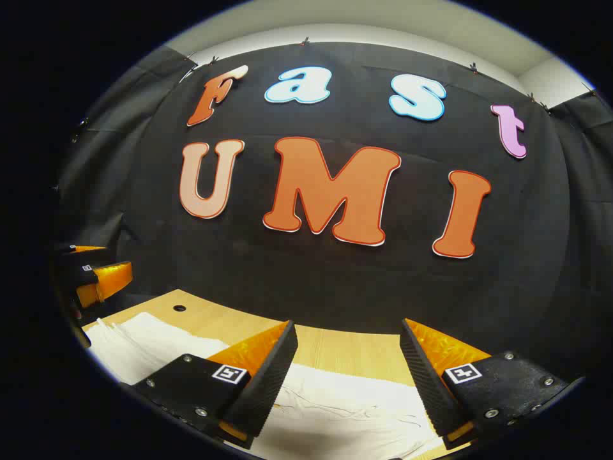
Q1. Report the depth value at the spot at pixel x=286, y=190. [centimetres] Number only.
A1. 55.9

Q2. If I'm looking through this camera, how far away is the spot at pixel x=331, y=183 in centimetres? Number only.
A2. 53.9

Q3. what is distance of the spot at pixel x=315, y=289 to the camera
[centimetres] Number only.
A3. 61.9

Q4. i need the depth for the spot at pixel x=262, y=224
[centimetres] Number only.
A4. 59.4

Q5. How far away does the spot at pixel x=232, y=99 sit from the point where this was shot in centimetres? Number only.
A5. 54.4

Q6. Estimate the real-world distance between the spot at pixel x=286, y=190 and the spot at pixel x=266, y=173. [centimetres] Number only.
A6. 8.8

